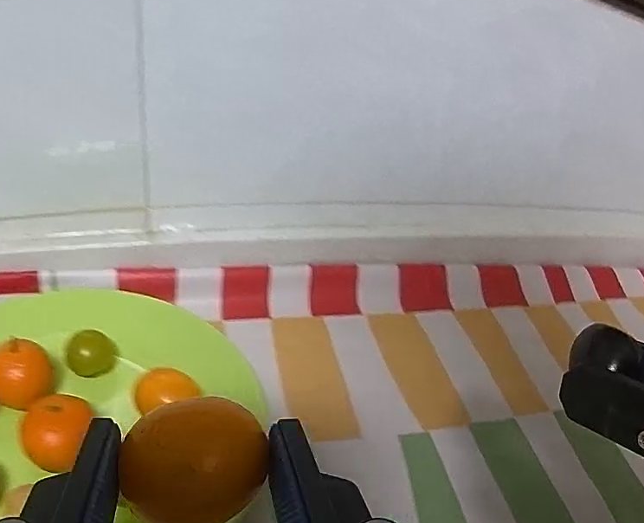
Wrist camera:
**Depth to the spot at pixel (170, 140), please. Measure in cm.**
32.4 cm

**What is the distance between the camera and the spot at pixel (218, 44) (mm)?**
300 mm

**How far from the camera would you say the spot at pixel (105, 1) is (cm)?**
26.4 cm

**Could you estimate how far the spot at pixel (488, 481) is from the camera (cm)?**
26.6 cm

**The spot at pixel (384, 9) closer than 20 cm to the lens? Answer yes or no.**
no

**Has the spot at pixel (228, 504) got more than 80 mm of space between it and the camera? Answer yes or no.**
yes

